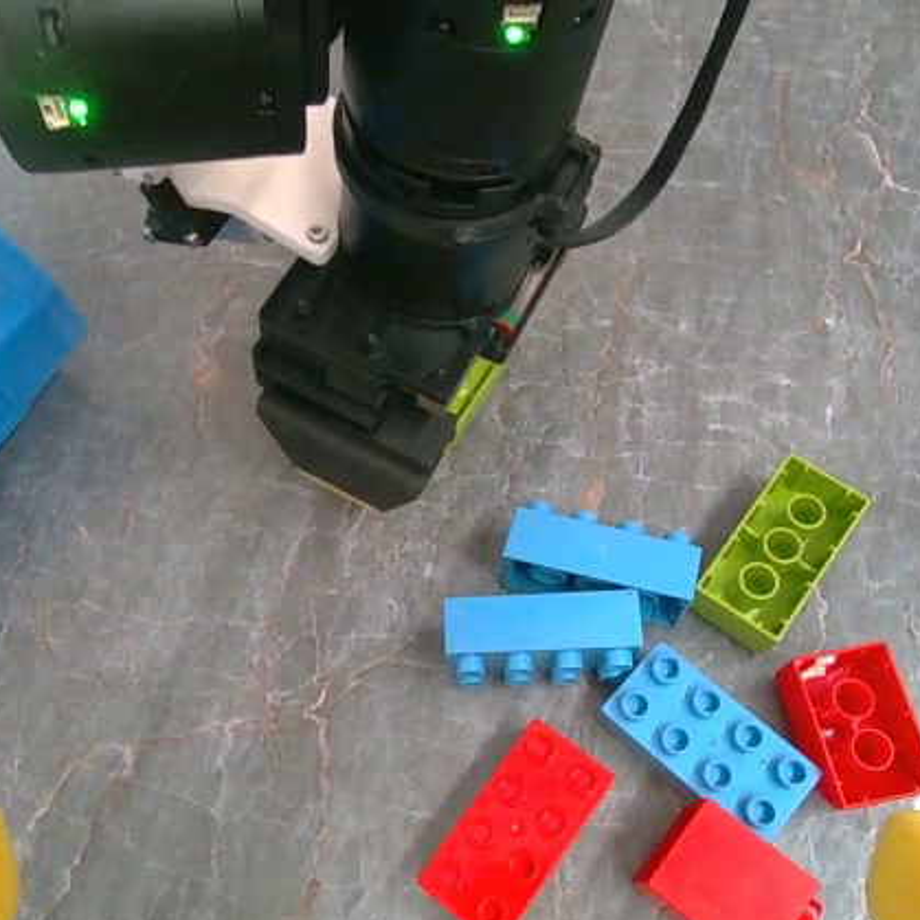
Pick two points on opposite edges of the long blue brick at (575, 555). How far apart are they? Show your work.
True size ≈ 6.3 cm
Endpoints: (509, 541), (697, 583)
Size in pixels = √((697 - 509)² + (583 - 541)²) = 193 px
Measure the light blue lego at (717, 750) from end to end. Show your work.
True size ≈ 6.3 cm
Endpoints: (628, 679), (794, 812)
Size in pixels = √((794 - 628)² + (812 - 679)²) = 213 px
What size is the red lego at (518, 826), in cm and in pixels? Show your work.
True size ≈ 6.3 cm
Endpoints: (457, 915), (575, 746)
Size in pixels = √((575 - 457)² + (915 - 746)²) = 206 px
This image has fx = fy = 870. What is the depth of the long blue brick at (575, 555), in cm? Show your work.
Distance = focal length · true size / size in pixels = 870 · 6.3 / 193 = 28.4 cm
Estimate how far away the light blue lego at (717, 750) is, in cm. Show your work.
Distance = focal length · true size / size in pixels = 870 · 6.3 / 213 = 25.7 cm
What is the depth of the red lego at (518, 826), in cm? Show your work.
Distance = focal length · true size / size in pixels = 870 · 6.3 / 206 = 26.6 cm
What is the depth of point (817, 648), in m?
0.300
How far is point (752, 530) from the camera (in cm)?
30.4
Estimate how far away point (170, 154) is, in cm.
17.6
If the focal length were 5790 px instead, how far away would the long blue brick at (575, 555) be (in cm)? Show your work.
Distance = focal length · true size / size in pixels = 5790 · 6.3 / 193 = 189.0 cm
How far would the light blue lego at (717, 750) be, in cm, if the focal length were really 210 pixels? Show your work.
Distance = focal length · true size / size in pixels = 210 · 6.3 / 213 = 6.2 cm
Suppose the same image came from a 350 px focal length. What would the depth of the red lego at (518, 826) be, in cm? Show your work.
Distance = focal length · true size / size in pixels = 350 · 6.3 / 206 = 10.7 cm
